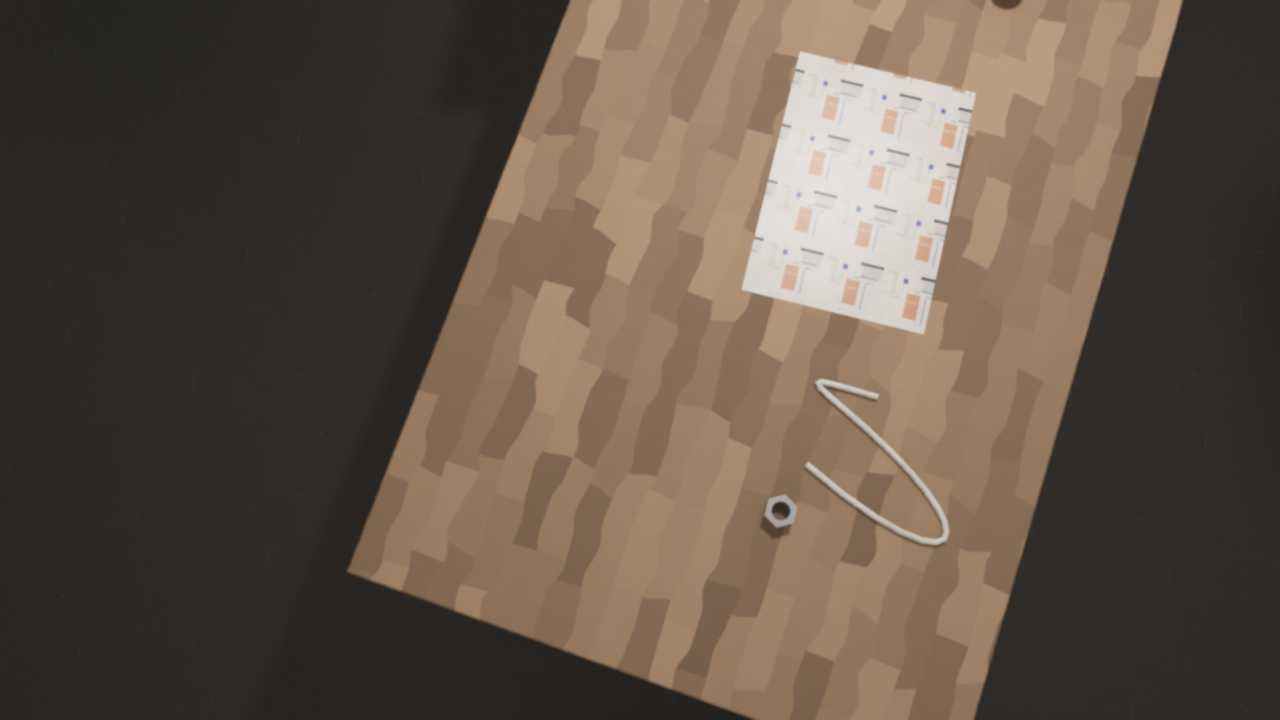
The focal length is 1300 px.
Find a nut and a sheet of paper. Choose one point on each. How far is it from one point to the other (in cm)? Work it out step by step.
Nut: at (769, 511), depth: about 140.3 cm
Sheet of paper: at (860, 192), depth: about 149.2 cm
Difference across the image: about 37.3 cm
Depth difference = 149.2 - 140.3 = 8.9 cm
Total distance = sqrt(difference across the image^2 + depth difference^2) = sqrt(37.3^2 + 8.9^2) = 38.3 cm
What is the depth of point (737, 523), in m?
1.42
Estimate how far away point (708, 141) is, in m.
1.50
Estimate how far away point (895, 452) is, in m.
1.43
